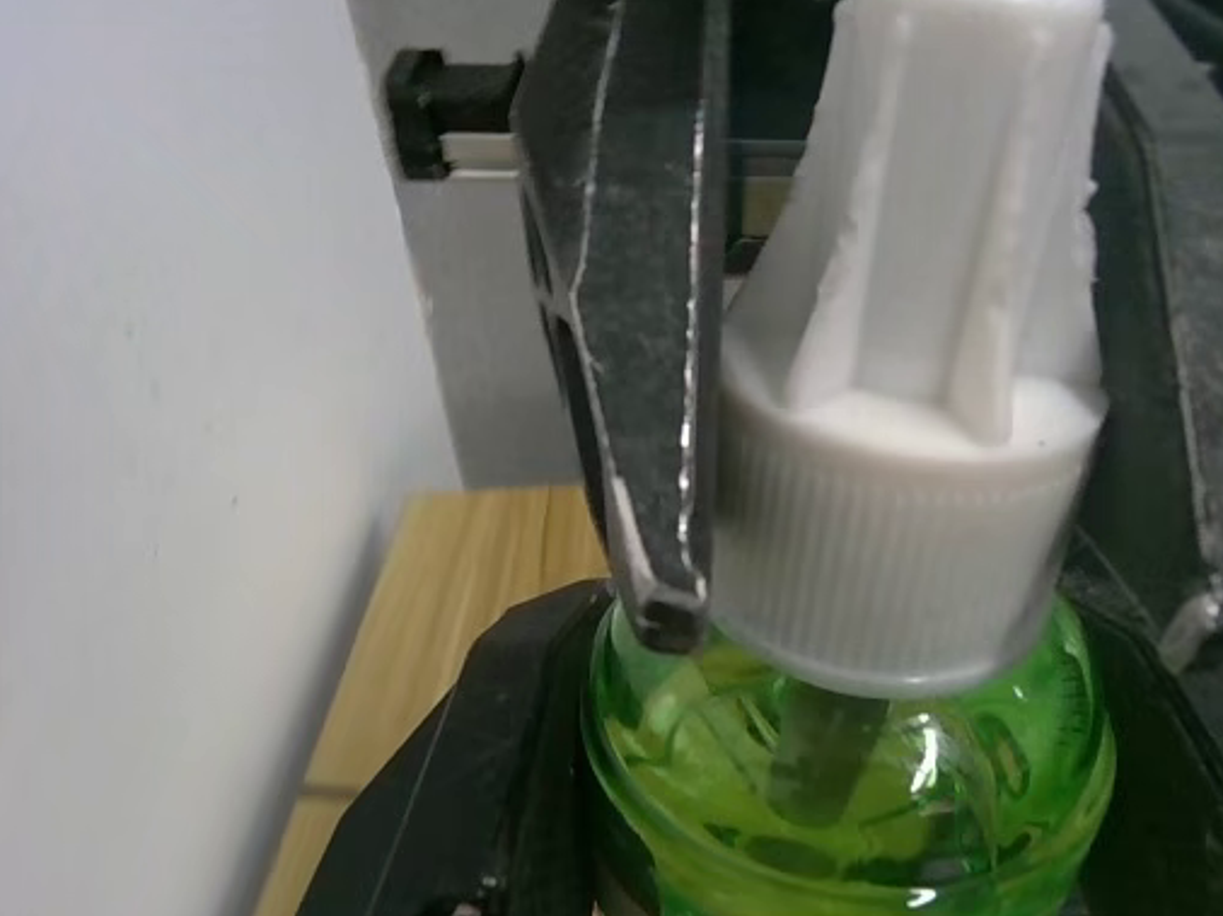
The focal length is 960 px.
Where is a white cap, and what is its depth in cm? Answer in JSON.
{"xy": [912, 397], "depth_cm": 5.4}
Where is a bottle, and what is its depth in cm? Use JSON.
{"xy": [851, 796], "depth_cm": 6.4}
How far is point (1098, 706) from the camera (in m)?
0.071
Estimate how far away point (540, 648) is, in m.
0.073
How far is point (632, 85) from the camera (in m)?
0.066
